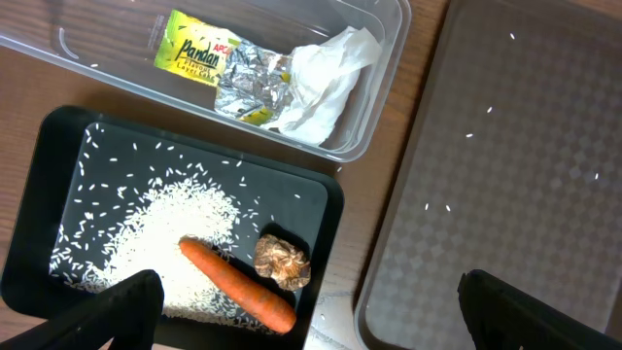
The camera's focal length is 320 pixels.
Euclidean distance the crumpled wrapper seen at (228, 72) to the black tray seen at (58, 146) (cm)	17
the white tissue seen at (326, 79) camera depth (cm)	29
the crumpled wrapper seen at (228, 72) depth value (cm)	29
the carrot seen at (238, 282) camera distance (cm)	30
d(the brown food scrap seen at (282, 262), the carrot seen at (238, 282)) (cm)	5
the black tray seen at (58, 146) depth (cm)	29
